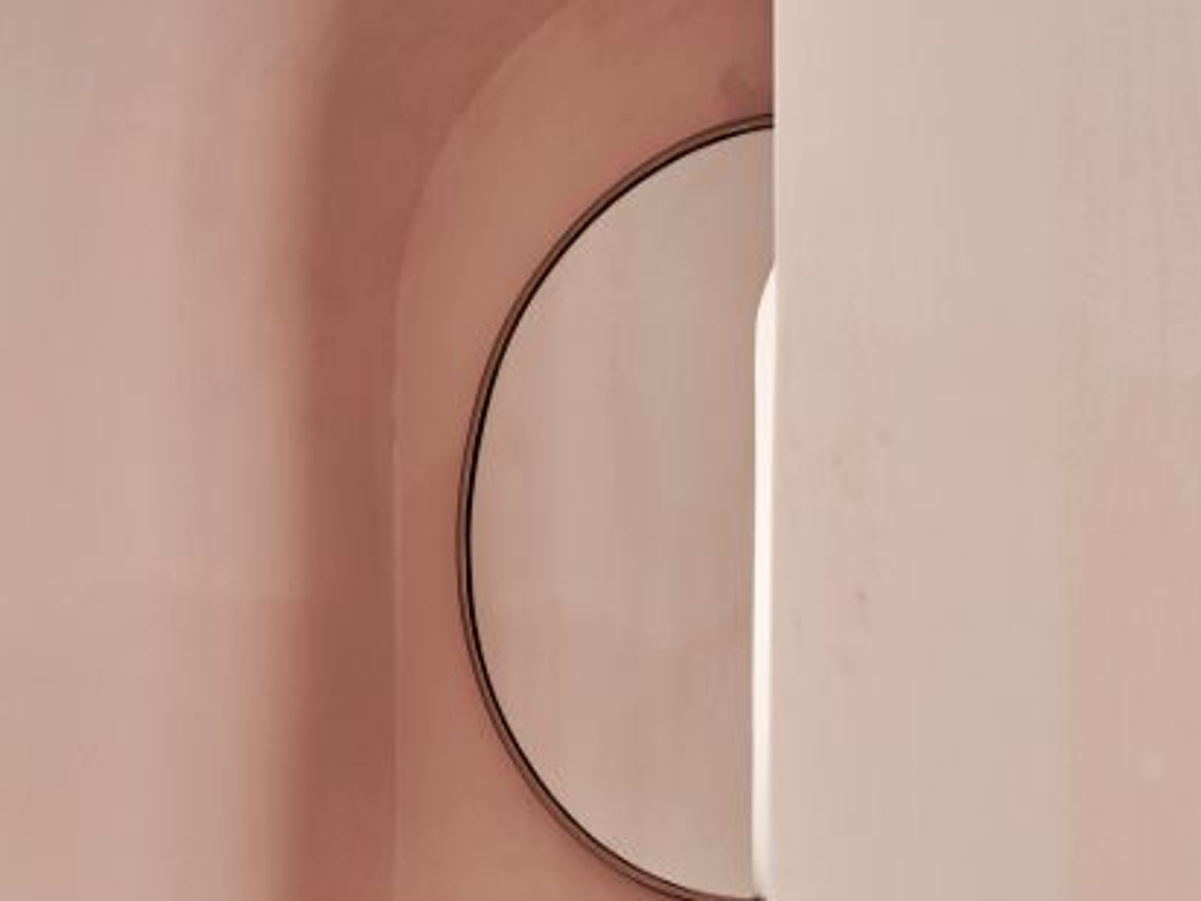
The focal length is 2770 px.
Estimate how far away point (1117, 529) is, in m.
1.234
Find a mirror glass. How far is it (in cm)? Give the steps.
Location: (631, 520)
Edge pixels: (619, 864), (648, 164)
Apparent size = sqrt((648 - 619)^2 + (864 - 164)^2) = 701 px
Actual size: about 48.2 cm
Depth = focal length * actual size / apparent size = 2770 * 48.2 / 701 = 190.5 cm
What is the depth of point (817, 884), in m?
1.305
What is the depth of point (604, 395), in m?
1.924
